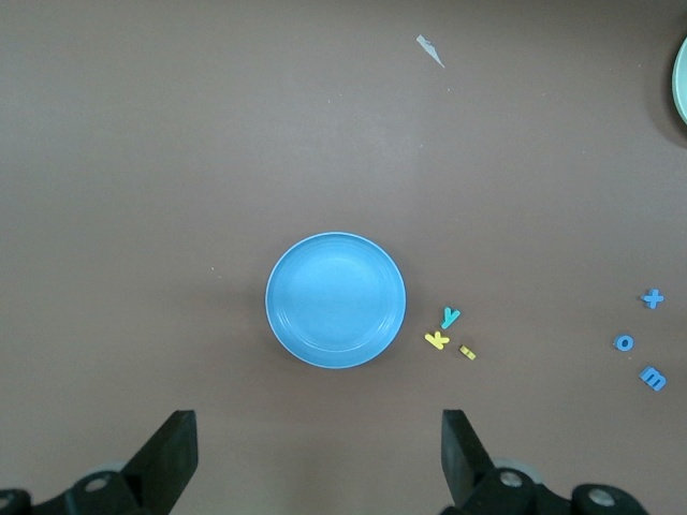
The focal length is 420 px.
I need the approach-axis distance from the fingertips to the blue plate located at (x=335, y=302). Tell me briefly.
Roughly 0.442 m ahead of the tips.
